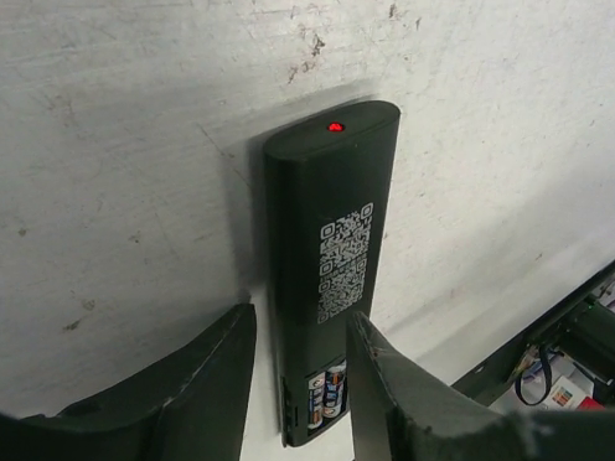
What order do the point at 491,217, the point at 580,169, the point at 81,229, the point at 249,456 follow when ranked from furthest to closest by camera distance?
the point at 580,169 → the point at 491,217 → the point at 249,456 → the point at 81,229

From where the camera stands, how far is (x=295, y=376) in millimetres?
167

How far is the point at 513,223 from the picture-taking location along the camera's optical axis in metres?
0.256

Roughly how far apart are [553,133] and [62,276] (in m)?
0.213

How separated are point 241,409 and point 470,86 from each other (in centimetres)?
12.3

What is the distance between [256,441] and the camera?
0.668 feet

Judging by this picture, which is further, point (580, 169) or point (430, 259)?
point (580, 169)

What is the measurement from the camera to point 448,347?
303 mm

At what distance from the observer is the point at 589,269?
1.462 ft

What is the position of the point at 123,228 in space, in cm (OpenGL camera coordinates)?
(-4.0, 0.0, -10.7)

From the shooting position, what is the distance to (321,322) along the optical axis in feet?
0.498

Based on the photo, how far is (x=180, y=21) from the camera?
92mm

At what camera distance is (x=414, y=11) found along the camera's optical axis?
0.419 feet

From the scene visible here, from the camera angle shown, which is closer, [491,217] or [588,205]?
[491,217]

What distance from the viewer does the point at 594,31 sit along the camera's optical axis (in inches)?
7.73

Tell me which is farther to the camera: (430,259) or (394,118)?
(430,259)

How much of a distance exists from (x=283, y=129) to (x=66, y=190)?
0.163 ft

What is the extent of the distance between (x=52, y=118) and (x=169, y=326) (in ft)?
0.213

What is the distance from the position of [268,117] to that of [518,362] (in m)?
0.413

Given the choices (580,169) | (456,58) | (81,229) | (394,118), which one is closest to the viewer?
(81,229)

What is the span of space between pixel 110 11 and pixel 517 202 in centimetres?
21.2

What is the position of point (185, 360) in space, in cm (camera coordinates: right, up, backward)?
(-2.5, -2.7, -9.9)

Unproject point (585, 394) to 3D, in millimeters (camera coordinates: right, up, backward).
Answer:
(445, -262, -749)
